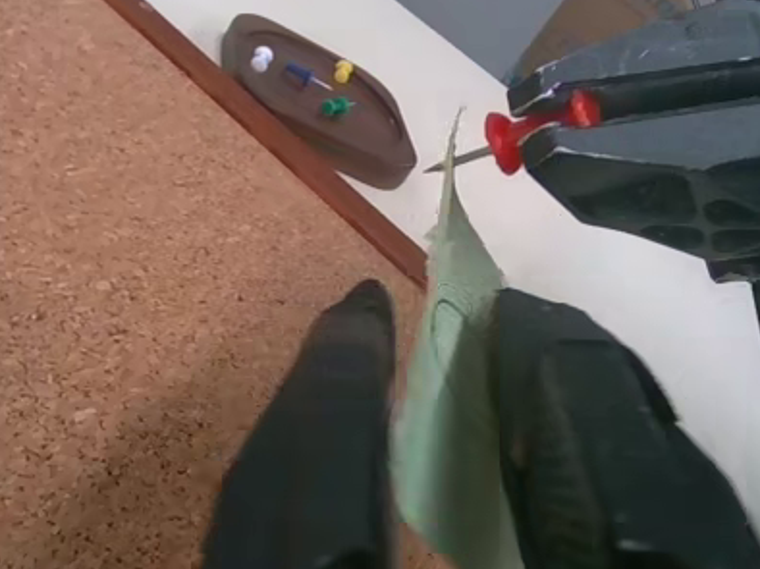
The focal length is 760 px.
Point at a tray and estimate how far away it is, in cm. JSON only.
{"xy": [380, 147], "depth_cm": 32.9}
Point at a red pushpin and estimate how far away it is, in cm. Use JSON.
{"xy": [502, 143], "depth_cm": 9.1}
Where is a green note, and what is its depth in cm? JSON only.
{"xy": [458, 421], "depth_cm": 8.3}
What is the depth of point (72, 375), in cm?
14.6
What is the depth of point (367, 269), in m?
0.241
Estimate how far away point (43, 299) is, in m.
0.155
